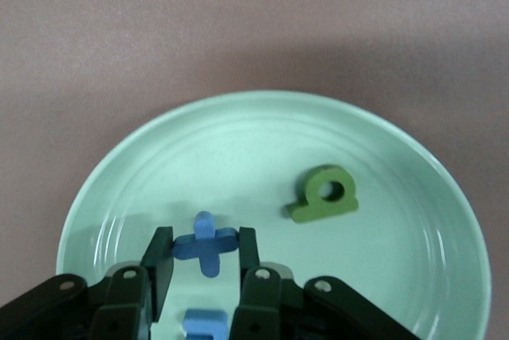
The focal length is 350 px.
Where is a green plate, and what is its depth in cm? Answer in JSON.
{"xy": [229, 156], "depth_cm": 17.1}
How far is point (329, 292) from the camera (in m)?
0.11
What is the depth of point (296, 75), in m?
0.17
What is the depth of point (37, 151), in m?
0.18
